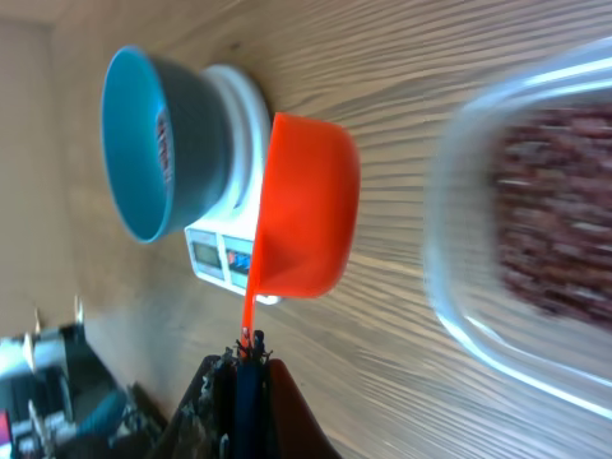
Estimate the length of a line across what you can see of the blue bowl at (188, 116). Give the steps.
True size ≈ 13.4 cm
Edge pixels: (154, 58), (176, 230)
Apparent size = √((176 - 154)² + (230 - 58)²) = 173 px
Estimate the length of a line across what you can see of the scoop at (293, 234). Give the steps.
True size ≈ 3.0 cm
Edge pixels: (256, 229), (350, 243)
Apparent size = √((350 - 256)² + (243 - 229)²) = 95 px
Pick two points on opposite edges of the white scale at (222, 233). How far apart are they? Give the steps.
True size ≈ 22.1 cm
Edge pixels: (216, 284), (239, 70)
Apparent size = √((239 - 216)² + (284 - 70)²) = 215 px
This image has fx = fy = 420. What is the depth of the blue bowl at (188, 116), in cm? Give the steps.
Distance from the camera = focal length × true size / apparent size = 420 × 13.4 / 173 = 32.5 cm
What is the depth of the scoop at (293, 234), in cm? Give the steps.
Distance from the camera = focal length × true size / apparent size = 420 × 3.0 / 95 = 13.3 cm
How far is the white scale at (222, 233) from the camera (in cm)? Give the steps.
Distance from the camera = focal length × true size / apparent size = 420 × 22.1 / 215 = 43.2 cm
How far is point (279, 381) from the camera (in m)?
0.077
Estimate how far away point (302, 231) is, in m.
0.123
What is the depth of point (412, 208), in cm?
26.4
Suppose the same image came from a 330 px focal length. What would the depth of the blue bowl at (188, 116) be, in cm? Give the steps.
Distance from the camera = focal length × true size / apparent size = 330 × 13.4 / 173 = 25.6 cm
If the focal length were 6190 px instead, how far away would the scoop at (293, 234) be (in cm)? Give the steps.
Distance from the camera = focal length × true size / apparent size = 6190 × 3.0 / 95 = 195.5 cm
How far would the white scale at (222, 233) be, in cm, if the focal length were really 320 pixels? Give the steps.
Distance from the camera = focal length × true size / apparent size = 320 × 22.1 / 215 = 32.9 cm
